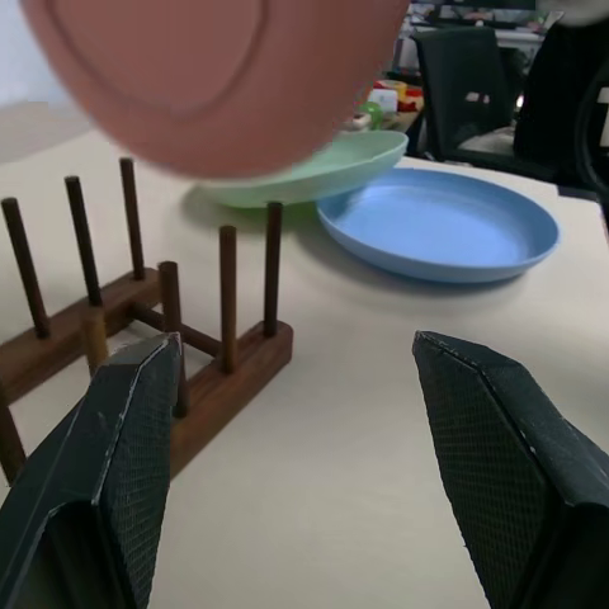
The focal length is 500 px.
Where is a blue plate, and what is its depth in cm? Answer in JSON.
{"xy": [419, 222], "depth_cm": 44.1}
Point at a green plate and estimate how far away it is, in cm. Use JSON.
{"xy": [329, 178], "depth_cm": 39.5}
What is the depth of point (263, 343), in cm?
27.8
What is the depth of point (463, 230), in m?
0.430
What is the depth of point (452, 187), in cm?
48.7
